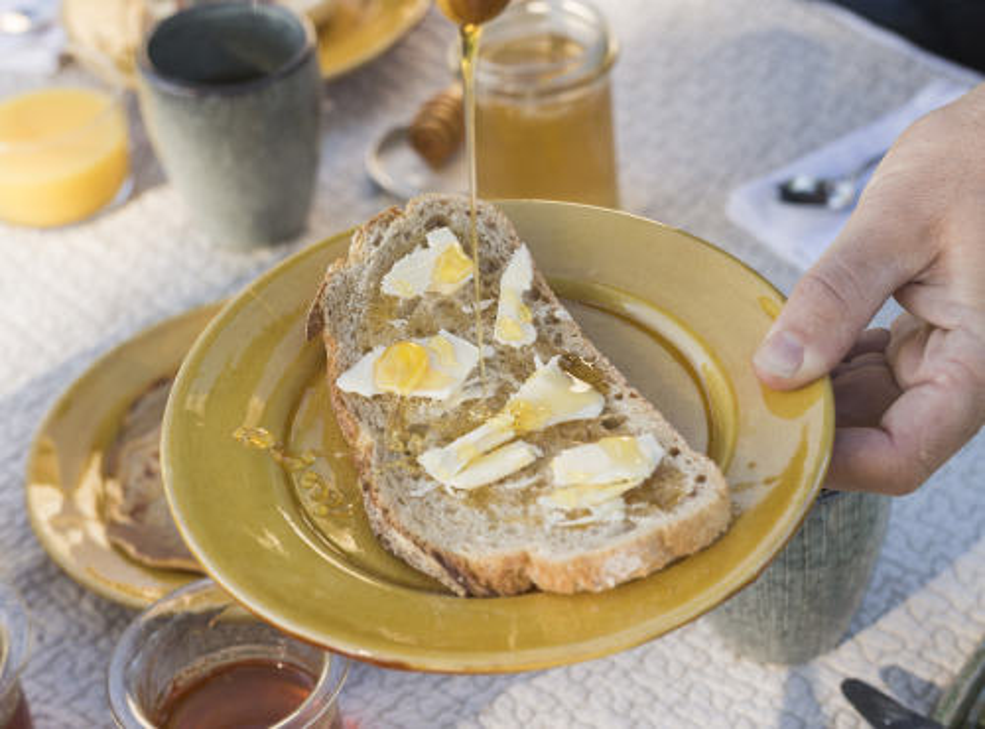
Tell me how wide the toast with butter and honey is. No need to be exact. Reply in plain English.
Around 10 centimetres across.
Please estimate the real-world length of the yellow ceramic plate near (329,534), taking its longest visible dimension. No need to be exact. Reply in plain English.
Best guess, 22 centimetres.
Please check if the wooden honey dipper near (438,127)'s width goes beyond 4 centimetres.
no
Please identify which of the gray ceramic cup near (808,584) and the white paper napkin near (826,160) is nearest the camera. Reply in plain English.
The gray ceramic cup, by the look of it.
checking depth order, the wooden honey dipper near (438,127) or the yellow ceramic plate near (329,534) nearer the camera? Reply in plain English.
Pretty sure it's the yellow ceramic plate.
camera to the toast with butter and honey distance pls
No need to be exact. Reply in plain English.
I'd estimate 62 centimetres.
